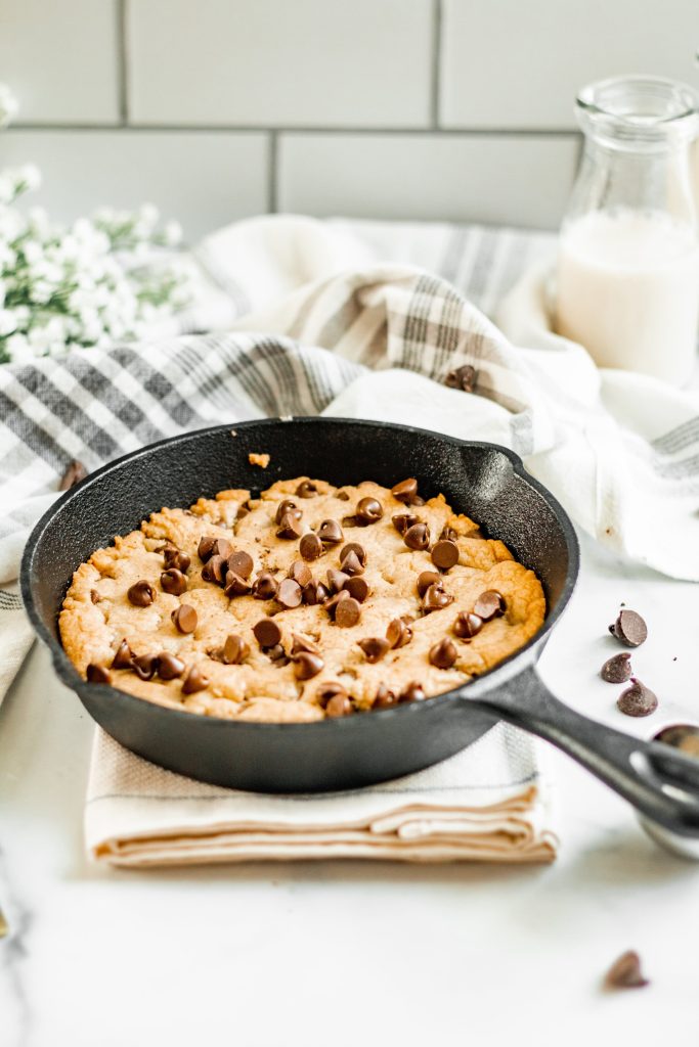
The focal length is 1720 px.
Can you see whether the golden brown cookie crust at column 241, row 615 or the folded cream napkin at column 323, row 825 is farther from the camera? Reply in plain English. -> In terms of distance to the camera, between the golden brown cookie crust at column 241, row 615 and the folded cream napkin at column 323, row 825 the larger belongs to the golden brown cookie crust.
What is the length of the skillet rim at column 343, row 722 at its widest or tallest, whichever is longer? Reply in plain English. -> The span of the skillet rim at column 343, row 722 along its longest direction is 19.2 centimetres.
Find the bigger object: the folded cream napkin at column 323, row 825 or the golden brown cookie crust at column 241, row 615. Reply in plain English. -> The bigger of the two, the folded cream napkin at column 323, row 825 or the golden brown cookie crust at column 241, row 615, is the golden brown cookie crust.
